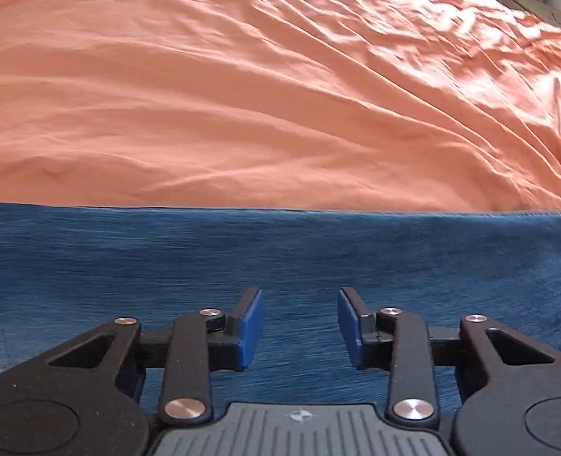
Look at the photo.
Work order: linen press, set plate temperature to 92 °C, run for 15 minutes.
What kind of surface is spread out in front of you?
Orange and dark blue cloth
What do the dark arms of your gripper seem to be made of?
Plastic
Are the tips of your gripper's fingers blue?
Yes, both fingertips are blue.
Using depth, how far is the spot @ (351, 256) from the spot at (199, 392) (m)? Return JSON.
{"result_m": 0.245}
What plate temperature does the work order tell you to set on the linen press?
92 °C
